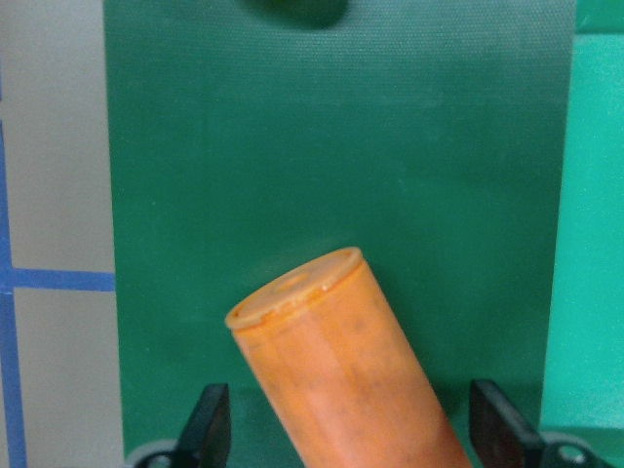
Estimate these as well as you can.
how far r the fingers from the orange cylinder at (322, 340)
46 mm
